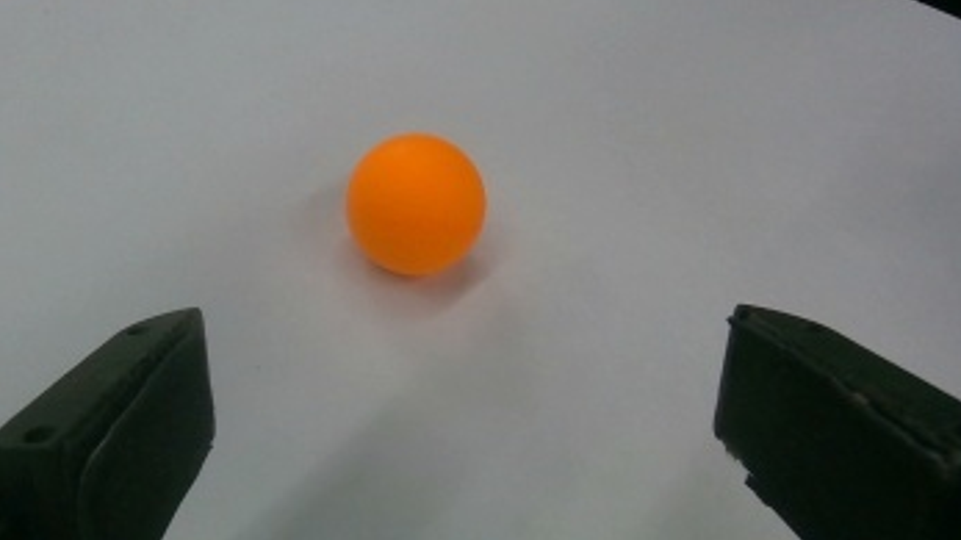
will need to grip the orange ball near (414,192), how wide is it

3.7 cm wide.

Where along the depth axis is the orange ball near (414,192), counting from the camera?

The depth is 15.7 cm.

